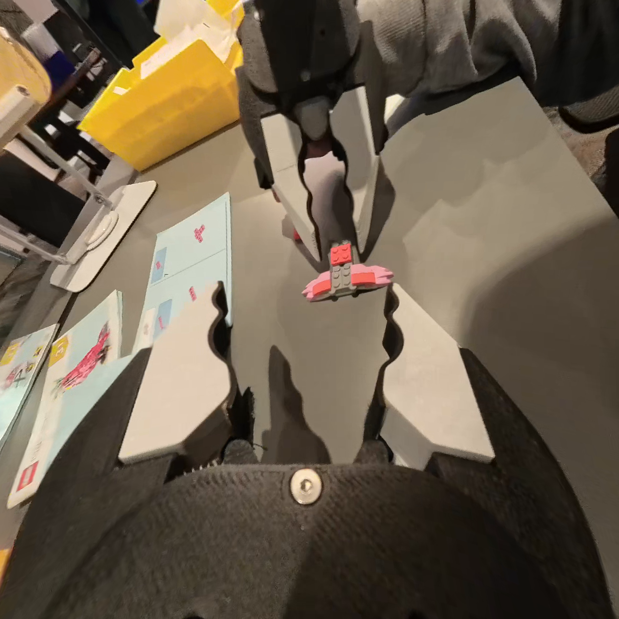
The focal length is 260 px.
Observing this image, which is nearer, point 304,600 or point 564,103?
point 304,600

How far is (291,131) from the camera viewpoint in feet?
0.57

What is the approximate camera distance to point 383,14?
0.645 feet

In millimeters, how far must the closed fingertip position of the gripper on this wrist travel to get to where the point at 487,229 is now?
128

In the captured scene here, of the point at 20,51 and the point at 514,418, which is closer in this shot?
the point at 514,418

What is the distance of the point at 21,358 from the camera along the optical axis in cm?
37.7

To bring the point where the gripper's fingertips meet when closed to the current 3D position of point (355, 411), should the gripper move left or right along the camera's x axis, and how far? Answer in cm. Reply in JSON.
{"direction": "right", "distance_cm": 2.8}

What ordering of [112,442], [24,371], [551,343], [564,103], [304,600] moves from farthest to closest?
1. [24,371]
2. [564,103]
3. [551,343]
4. [112,442]
5. [304,600]

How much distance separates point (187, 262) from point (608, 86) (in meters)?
0.45

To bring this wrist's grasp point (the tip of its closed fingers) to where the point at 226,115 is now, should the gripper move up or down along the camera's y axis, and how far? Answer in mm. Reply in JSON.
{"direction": "up", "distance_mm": 299}

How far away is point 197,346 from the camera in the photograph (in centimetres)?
8.9

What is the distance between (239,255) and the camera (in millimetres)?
274

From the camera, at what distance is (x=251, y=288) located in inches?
9.66

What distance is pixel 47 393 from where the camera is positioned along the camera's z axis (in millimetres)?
310

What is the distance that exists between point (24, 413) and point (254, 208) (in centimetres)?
37.3

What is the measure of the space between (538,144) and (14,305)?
391.6 centimetres

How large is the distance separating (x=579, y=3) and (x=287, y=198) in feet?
0.87

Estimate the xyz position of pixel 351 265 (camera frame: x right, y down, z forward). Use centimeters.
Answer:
(3.1, -3.2, 19.1)

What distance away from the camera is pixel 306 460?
160 mm

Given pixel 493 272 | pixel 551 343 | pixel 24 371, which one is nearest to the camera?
pixel 551 343

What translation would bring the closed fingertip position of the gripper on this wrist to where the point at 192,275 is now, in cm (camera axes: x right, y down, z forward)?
(-13.2, -2.3, 14.0)

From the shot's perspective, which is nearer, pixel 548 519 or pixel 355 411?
pixel 548 519

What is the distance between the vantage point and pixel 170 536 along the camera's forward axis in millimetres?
44

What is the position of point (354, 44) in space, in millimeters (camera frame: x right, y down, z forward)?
(27, -158, 155)

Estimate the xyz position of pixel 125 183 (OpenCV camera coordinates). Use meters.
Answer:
(-0.376, -0.257, 0.531)

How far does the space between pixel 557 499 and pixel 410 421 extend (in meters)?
0.03

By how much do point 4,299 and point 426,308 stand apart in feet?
13.81
